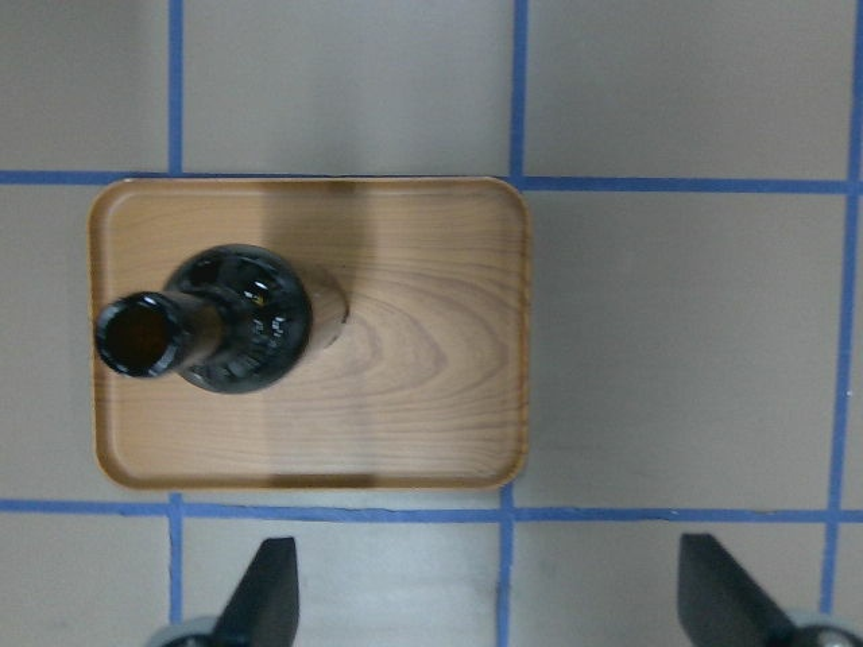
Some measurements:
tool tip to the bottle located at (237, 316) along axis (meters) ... 0.106
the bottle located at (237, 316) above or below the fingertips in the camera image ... above
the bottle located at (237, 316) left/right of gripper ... left
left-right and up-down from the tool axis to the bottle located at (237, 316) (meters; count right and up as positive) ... -0.095, 0.051
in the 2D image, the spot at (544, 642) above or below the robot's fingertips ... below
